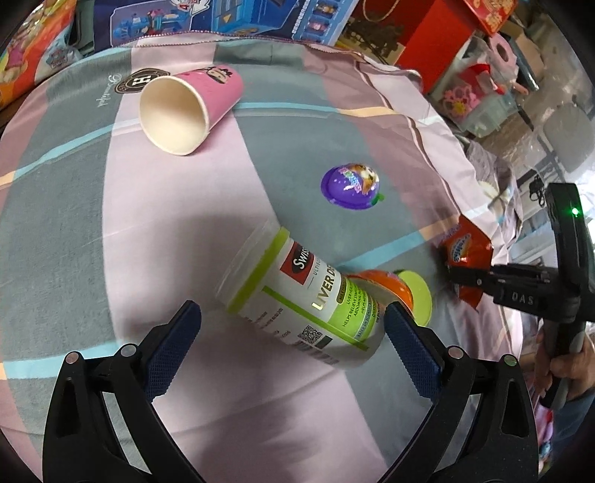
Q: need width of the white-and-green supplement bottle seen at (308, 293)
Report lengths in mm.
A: I'd estimate 45mm.
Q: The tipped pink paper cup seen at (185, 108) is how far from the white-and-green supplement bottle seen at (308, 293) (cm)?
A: Around 18.7cm, point to point.
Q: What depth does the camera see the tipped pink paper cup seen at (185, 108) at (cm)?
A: Roughly 16.4cm.
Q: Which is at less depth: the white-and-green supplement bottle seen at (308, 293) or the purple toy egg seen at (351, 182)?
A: Pretty sure it's the white-and-green supplement bottle.
